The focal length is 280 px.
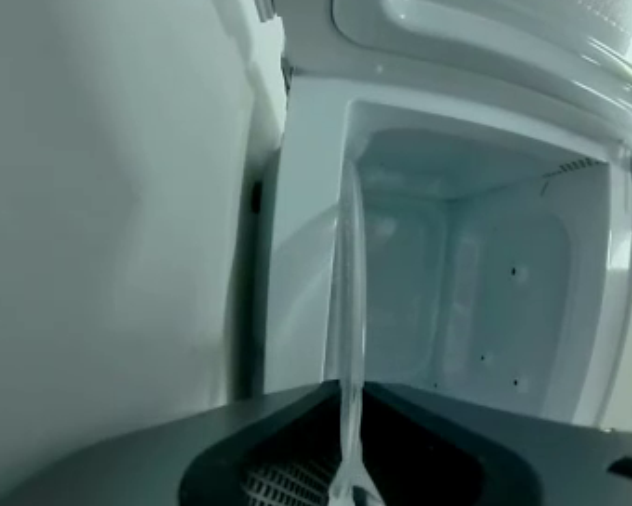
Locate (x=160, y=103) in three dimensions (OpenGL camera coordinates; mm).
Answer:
(-42, 39, -65)

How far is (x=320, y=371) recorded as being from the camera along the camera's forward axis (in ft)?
0.400

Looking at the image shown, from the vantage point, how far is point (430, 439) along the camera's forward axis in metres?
0.067

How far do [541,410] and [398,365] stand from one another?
0.223m

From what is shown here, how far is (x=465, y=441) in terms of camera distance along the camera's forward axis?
0.059 meters

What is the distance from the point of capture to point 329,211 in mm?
120

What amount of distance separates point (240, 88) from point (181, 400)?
0.129 meters

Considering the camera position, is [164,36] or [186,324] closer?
[164,36]

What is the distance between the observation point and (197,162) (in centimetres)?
9.2

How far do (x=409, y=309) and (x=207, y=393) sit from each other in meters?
0.317

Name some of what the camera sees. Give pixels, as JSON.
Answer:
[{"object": "plate", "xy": [354, 306]}]

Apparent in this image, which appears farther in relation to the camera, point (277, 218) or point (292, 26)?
point (277, 218)

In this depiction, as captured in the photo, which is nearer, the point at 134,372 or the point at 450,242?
the point at 134,372

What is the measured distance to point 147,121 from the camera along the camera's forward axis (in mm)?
62

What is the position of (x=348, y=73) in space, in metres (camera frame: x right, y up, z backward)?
(0.013, 0.080, -0.110)

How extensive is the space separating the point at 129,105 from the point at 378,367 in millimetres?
401

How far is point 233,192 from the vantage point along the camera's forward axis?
0.126m

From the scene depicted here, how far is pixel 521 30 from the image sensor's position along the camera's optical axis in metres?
0.067
